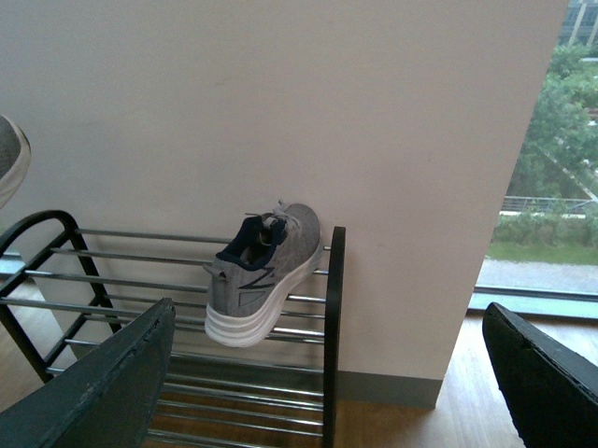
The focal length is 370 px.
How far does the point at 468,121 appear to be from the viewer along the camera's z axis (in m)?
0.53

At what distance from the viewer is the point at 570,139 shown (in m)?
0.90

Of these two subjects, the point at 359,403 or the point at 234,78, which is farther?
the point at 359,403

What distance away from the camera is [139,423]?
8.3cm

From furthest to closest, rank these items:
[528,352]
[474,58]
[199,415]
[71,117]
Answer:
[199,415] → [71,117] → [474,58] → [528,352]

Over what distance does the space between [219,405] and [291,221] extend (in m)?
0.62

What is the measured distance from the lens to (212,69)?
1.769 feet

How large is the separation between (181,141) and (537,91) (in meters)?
0.53

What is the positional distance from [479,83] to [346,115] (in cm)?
18.6

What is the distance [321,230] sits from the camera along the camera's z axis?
2.103ft

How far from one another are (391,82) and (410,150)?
0.10 meters

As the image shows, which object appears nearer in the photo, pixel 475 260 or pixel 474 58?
pixel 474 58

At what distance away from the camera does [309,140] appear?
571 mm

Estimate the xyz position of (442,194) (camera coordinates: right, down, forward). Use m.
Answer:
(0.228, -0.054, 0.591)

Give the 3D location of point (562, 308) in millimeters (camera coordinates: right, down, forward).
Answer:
(824, 251, 1155)

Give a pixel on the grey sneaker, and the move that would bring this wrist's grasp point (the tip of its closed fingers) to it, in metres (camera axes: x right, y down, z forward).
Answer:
(257, 274), offset (-0.057, 0.032, 0.341)

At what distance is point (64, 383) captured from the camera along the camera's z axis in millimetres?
69

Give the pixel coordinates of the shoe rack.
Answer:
(334,318)

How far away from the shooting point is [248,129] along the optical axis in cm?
57.5
